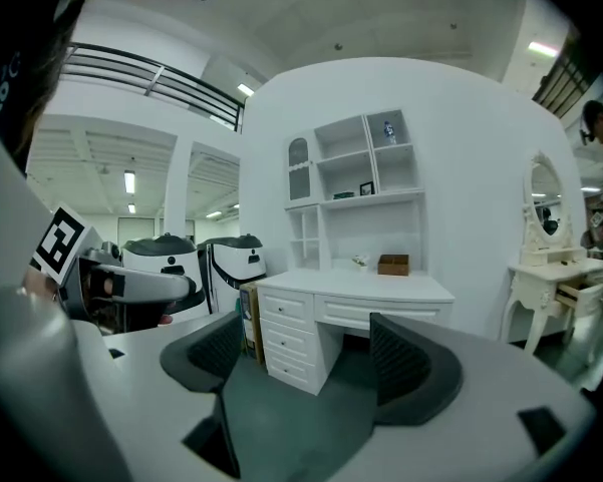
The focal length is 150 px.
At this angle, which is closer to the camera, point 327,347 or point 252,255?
point 327,347

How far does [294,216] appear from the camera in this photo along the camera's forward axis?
4.139 feet

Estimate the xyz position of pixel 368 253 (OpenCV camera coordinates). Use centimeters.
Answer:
(53.4, 9.7, 114.8)

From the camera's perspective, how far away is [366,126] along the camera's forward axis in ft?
2.827

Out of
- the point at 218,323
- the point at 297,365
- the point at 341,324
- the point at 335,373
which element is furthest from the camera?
the point at 335,373

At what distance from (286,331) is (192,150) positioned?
240.3cm

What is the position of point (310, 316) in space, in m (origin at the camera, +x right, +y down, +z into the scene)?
(0.045, 0.375, 0.711)

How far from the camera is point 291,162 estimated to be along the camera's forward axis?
1.150m

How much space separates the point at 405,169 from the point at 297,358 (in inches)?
58.30

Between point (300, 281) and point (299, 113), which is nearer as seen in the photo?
point (300, 281)

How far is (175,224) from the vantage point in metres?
1.373

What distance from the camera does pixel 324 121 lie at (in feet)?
4.196

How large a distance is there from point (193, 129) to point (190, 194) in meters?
2.627

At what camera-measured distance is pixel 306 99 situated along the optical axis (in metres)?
1.376

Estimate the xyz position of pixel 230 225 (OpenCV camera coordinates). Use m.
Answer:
(-2.062, -0.434, 4.152)

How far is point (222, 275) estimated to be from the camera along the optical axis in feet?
4.096

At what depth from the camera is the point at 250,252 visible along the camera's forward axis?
1.401 metres

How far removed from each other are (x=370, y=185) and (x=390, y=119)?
0.531 metres

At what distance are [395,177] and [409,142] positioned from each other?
0.957 ft

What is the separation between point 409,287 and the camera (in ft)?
2.027

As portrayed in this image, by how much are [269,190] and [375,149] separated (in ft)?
3.977

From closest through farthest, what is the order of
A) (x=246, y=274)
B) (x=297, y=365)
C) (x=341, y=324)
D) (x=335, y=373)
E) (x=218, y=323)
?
(x=218, y=323) < (x=341, y=324) < (x=297, y=365) < (x=335, y=373) < (x=246, y=274)

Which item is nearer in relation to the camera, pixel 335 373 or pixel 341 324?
pixel 341 324
